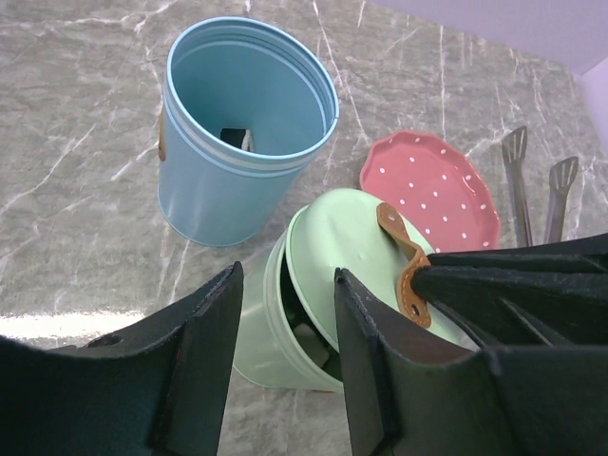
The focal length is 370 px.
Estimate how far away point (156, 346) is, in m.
0.07
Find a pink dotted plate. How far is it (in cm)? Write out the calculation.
Location: (412, 170)
Opposite edges: (376, 141), (498, 243)
Size in the image = √((498 − 376)² + (243 − 141)²) = 159 px
Actual size ≈ 19.3 cm
Depth = focal length × actual size / size in the image = 370 × 19.3 / 159 = 44.9 cm
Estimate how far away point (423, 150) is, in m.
0.47
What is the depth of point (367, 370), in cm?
7.7
